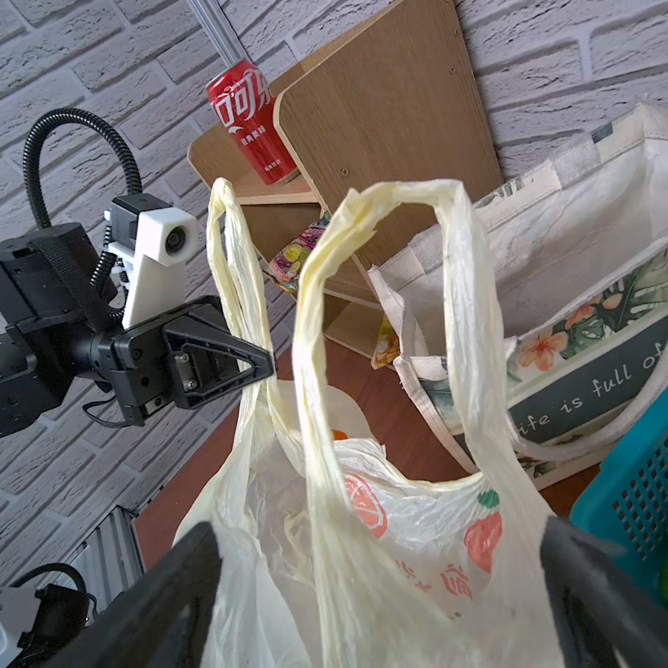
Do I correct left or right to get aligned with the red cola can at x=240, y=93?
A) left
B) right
A

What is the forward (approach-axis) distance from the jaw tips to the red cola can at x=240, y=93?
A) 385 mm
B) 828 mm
A

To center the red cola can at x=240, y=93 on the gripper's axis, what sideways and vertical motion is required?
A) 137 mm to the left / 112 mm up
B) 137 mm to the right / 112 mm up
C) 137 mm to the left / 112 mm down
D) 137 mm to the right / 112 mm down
A

